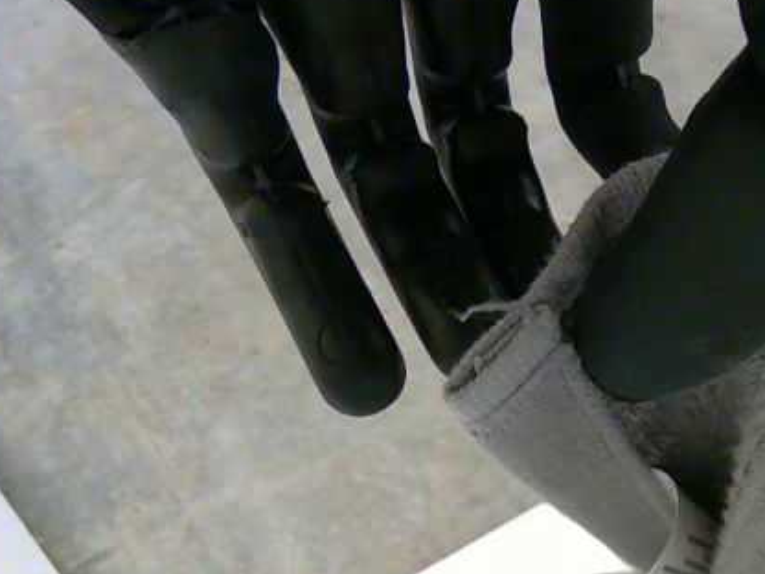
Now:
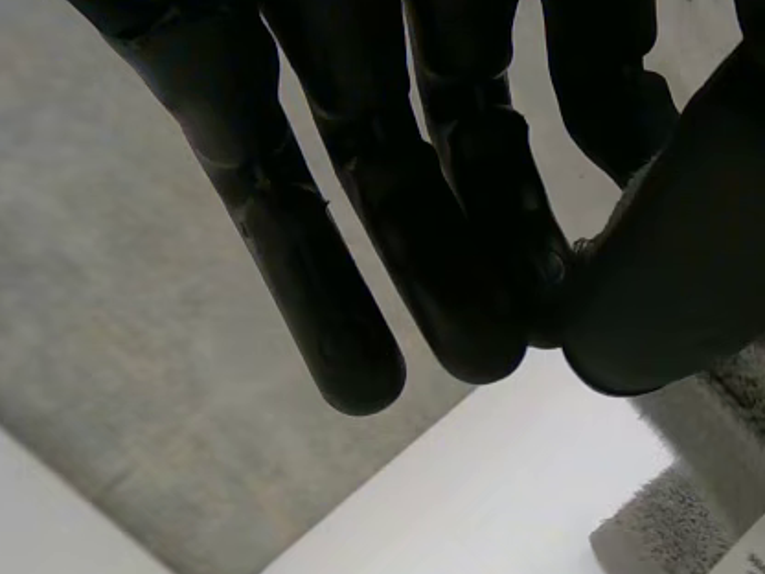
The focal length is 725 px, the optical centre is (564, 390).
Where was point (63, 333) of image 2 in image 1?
[86, 396]
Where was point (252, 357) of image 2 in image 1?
[270, 455]
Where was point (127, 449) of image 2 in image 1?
[118, 526]
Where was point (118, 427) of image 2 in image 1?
[115, 502]
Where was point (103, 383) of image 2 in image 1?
[112, 453]
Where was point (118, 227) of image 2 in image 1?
[170, 300]
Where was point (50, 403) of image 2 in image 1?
[52, 464]
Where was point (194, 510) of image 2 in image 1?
out of view
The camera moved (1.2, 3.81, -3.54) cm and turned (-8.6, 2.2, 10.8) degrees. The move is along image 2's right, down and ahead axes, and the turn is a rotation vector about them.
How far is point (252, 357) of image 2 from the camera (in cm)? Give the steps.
Same point in image 1: (270, 455)
Lens distortion: small
Corrected for the turn = (270, 455) rotated by (8.6, -2.2, -10.8) degrees = (247, 404)
Shift in y = 404 - 357 = 47 px
Pixels from centre = 404 - 390 = 14 px
Depth = (focal length · move down - pixels from centre · move ahead) / shift = (725 · 3.81 - 14 · (-3.54)) / 47 = (2762.25 - (-49.56)) / 47 = 2811.81 / 47 = 59.8 cm
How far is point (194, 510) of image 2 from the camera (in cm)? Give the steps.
Same point in image 1: out of view, so can't triangulate
Depth ≈ 60.4 cm
